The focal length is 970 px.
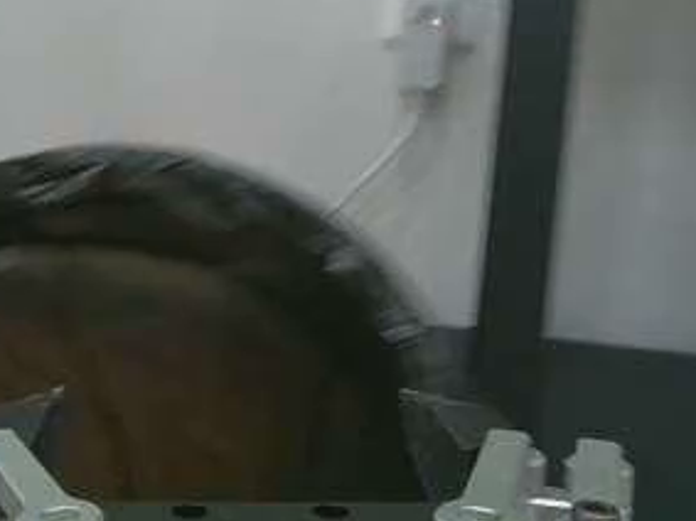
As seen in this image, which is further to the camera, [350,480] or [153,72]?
[153,72]

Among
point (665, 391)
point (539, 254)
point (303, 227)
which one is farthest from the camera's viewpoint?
point (665, 391)

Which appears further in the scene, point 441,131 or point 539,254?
point 441,131

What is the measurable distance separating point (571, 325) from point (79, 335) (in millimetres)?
706

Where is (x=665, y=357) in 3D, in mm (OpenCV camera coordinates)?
(282, 86, 934)

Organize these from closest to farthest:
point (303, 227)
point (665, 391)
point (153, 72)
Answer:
point (303, 227) → point (665, 391) → point (153, 72)

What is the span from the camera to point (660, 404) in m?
0.857

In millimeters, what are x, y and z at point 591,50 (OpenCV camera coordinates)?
(212, -188, 885)

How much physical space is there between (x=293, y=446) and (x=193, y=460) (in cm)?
4.1

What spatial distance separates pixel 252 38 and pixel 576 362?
16.87 inches

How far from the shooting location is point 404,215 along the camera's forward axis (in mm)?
980

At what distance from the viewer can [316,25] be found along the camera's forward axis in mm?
922

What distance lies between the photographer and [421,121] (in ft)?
3.087

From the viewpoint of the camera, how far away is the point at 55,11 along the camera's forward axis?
96.0cm

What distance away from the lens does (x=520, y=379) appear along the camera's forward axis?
0.656 m

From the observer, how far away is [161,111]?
98.2cm

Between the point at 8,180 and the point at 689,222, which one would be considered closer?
the point at 8,180

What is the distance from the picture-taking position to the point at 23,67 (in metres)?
0.990

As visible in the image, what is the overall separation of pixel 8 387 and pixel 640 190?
2.324 ft

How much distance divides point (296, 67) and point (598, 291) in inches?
14.20

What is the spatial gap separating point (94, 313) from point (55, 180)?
5.4cm

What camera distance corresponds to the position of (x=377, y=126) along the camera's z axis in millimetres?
949

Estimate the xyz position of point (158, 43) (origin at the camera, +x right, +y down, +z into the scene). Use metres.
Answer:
(-0.192, -0.222, 0.955)
